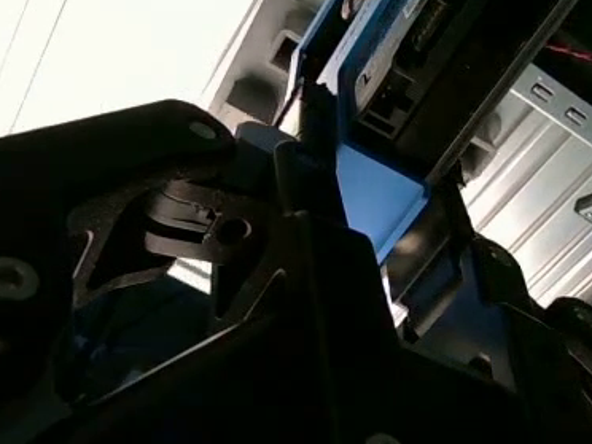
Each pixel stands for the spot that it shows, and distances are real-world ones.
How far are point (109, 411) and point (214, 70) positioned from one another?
1.446ft

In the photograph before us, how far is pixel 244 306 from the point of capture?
0.099 m

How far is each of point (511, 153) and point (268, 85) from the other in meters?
0.203

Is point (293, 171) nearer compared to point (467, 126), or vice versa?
point (293, 171)

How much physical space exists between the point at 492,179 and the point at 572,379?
0.445 m

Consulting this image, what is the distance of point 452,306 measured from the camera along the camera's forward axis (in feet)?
0.385

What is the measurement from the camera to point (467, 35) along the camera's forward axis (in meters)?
0.127

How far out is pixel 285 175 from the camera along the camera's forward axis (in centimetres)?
11.0

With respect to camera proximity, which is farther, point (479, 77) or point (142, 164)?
point (479, 77)

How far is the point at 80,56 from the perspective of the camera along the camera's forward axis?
0.485 m

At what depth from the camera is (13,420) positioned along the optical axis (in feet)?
0.219

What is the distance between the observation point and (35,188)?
0.270 feet

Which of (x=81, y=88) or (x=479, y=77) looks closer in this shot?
(x=479, y=77)

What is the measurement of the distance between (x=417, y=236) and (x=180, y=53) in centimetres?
38.1

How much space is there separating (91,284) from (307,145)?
0.159 feet

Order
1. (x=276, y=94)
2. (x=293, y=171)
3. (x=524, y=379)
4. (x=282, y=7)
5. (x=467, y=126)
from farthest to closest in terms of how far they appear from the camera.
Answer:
1. (x=276, y=94)
2. (x=282, y=7)
3. (x=467, y=126)
4. (x=293, y=171)
5. (x=524, y=379)

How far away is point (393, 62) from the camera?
5.21 inches

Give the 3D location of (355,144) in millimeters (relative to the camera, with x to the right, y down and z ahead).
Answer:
(13, -17, 139)

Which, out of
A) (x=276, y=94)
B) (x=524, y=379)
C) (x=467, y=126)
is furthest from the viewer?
(x=276, y=94)

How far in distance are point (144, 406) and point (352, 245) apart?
0.134 feet

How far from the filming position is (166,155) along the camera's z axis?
0.100m

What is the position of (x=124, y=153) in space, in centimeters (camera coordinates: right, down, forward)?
(-2.5, -1.0, 9.5)

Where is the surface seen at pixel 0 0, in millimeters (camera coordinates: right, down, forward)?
(-217, -163, 465)
